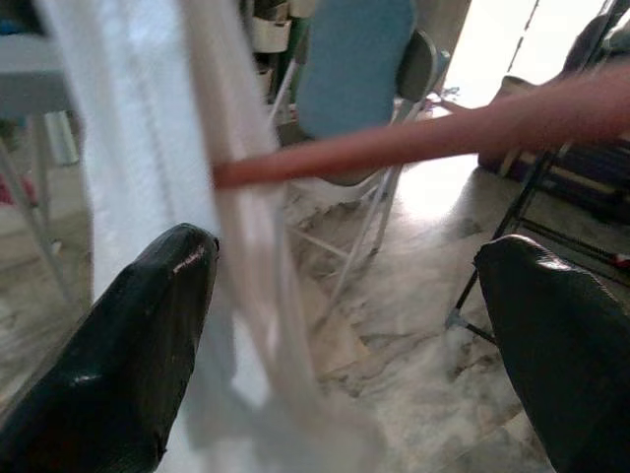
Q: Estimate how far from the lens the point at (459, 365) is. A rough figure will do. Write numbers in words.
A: one thousand eighteen millimetres
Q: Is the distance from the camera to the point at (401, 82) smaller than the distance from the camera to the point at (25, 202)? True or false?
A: false
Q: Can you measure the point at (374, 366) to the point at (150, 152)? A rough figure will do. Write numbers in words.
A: nine hundred sixty-nine millimetres
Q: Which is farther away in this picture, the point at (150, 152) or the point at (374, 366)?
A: the point at (374, 366)
